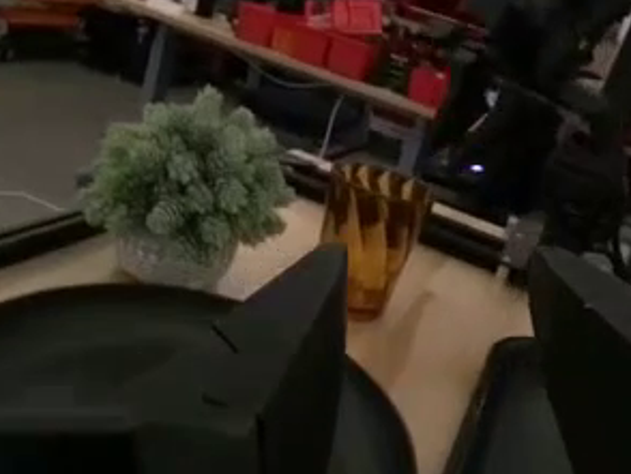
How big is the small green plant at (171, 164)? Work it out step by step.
True span ≈ 13.2 cm
Endpoints: (104, 137), (277, 207)
Span in pixels = √((277 − 104)² + (207 − 137)²) = 187 px
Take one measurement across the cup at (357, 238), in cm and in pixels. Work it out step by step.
True span ≈ 7.4 cm
Endpoints: (323, 225), (407, 257)
Span in pixels = √((407 − 323)² + (257 − 225)²) = 90 px
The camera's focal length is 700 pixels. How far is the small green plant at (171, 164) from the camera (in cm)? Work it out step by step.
Distance from the camera = focal length × true span / span in pixels = 700 × 13.2 / 187 = 49.4 cm
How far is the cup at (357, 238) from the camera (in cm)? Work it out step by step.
Distance from the camera = focal length × true span / span in pixels = 700 × 7.4 / 90 = 57.6 cm
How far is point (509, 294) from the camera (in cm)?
73.6
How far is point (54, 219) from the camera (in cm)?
54.7
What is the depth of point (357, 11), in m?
2.77
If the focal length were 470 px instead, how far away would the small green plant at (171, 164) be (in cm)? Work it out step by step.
Distance from the camera = focal length × true span / span in pixels = 470 × 13.2 / 187 = 33.2 cm
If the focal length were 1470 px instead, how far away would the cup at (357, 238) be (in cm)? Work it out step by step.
Distance from the camera = focal length × true span / span in pixels = 1470 × 7.4 / 90 = 120.9 cm
